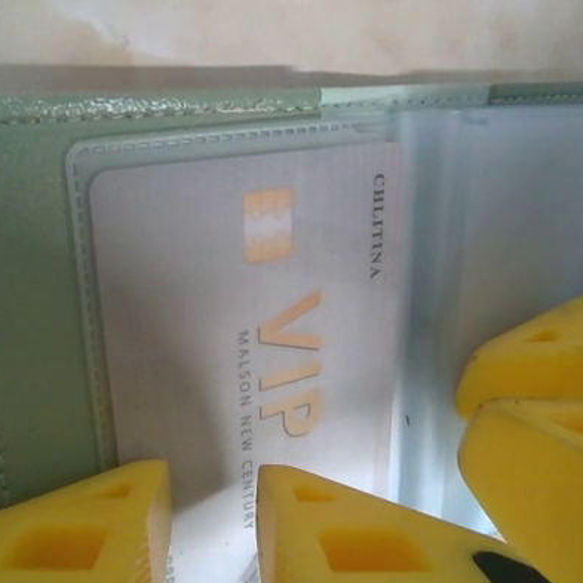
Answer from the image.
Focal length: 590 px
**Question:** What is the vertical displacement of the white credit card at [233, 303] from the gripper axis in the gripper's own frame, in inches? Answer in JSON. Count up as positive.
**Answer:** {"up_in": 1.2}

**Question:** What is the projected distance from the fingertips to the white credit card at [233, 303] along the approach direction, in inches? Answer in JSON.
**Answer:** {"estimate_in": 0.4}

